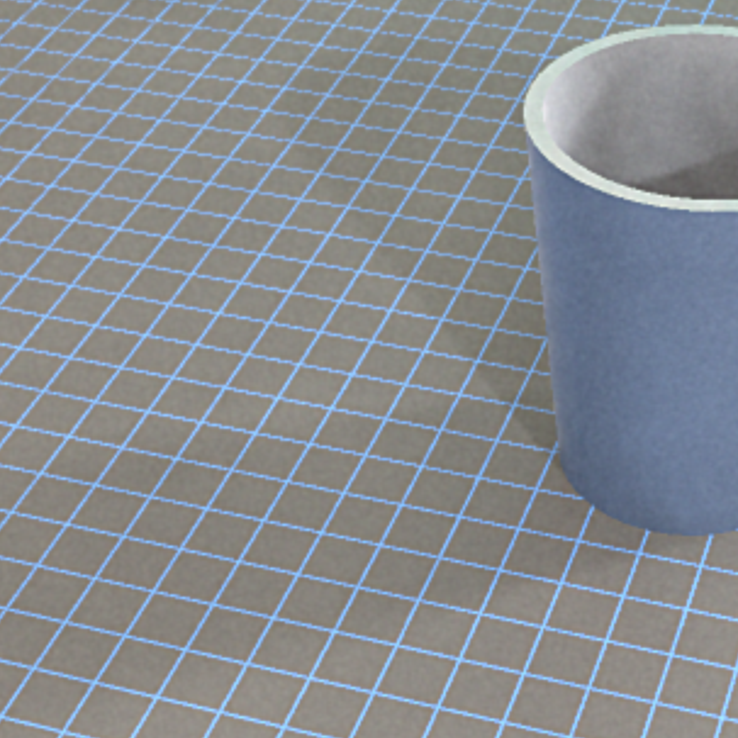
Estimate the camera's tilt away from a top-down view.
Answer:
52°
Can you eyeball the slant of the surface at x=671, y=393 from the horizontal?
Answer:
85°
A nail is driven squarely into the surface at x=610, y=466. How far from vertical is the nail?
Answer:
85°
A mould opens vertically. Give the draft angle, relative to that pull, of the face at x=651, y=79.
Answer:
5°
